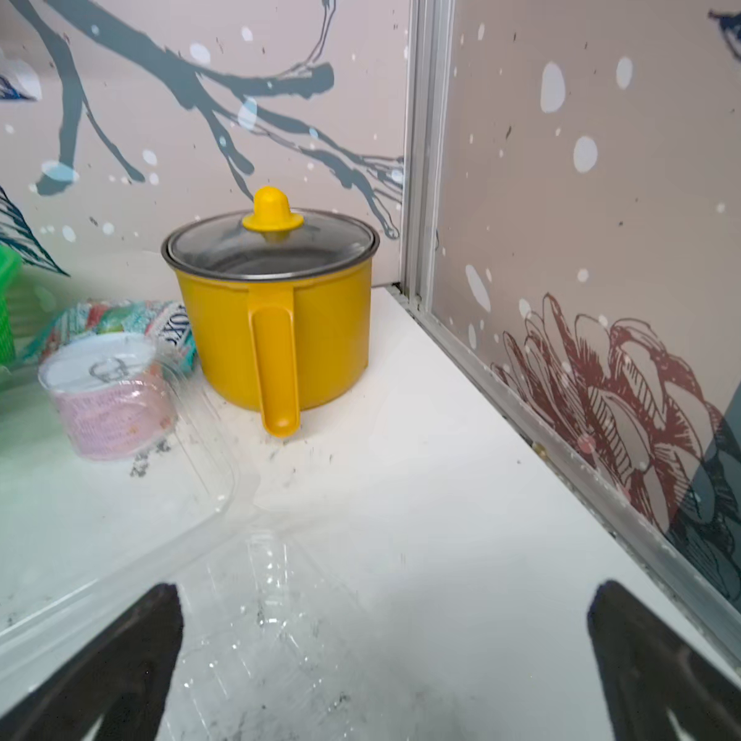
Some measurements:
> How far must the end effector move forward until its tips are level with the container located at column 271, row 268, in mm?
approx. 223 mm
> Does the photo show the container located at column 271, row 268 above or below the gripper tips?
above
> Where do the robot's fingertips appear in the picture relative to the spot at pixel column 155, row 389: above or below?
below
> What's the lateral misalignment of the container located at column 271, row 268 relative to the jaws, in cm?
left 8.2 cm
